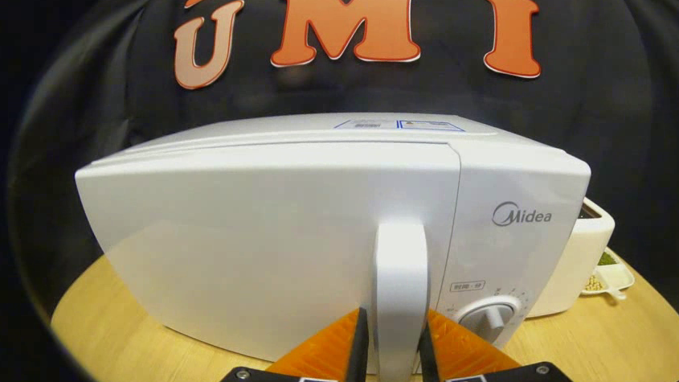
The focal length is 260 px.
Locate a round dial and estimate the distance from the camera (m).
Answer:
(490,316), 0.114 m

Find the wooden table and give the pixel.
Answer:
(132, 355)

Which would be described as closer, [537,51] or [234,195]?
[234,195]

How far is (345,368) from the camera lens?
7.8 centimetres

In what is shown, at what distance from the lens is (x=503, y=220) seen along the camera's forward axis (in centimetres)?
9.9

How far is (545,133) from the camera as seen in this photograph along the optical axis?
0.486 m

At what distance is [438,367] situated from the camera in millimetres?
70

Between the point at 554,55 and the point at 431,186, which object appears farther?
the point at 554,55

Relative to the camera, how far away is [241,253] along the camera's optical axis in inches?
5.18

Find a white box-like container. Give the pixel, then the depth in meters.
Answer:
(578, 258), 0.181 meters

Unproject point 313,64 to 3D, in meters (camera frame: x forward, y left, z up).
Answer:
(0.560, 0.074, 0.342)

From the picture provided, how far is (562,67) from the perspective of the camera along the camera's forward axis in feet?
1.320

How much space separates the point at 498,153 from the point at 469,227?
0.129 feet

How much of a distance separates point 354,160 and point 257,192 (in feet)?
0.151

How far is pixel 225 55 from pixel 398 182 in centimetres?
74.3

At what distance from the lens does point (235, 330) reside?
0.176 meters

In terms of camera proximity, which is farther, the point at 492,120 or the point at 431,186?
the point at 492,120

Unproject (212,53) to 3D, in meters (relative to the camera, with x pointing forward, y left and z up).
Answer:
(0.596, 0.390, 0.450)

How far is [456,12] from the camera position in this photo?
1.395 ft

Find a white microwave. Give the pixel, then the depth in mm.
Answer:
(252, 250), 129 mm

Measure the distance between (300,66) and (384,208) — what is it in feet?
1.951
